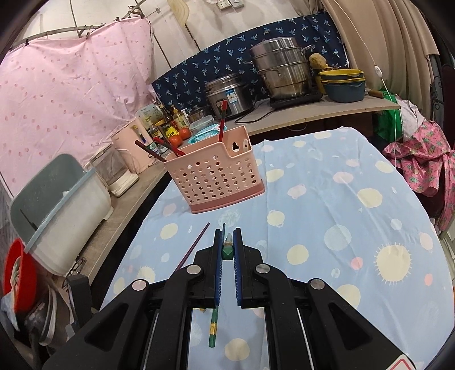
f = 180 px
Does the pink holder stretch wider than 4.6 inches?
yes
Of the two, the pale blue spotted cloth and the pink holder, which is closest to the camera?
That's the pale blue spotted cloth.
The pale blue spotted cloth at (335, 215) from the pink holder at (213, 176), distance? Report lengths in inches.
They're about 9.9 inches apart.
